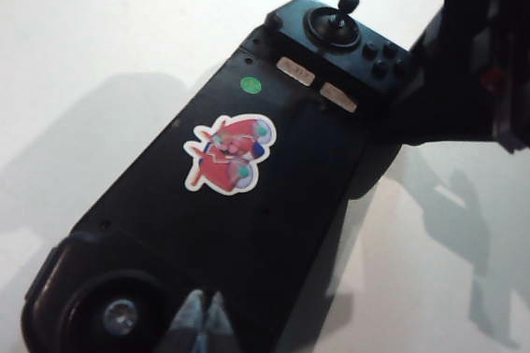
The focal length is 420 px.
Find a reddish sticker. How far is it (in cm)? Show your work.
Pixel: (229, 152)
Edge pixels: (191, 156), (269, 154)
Apparent size = sqrt((269 - 191)^2 + (156 - 154)^2) = 78 px
Actual size: about 3.3 cm
Depth = focal length * actual size / apparent size = 420 * 3.3 / 78 = 17.8 cm
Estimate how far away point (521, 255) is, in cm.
24.1
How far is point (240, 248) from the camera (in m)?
0.15
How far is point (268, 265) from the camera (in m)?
0.15
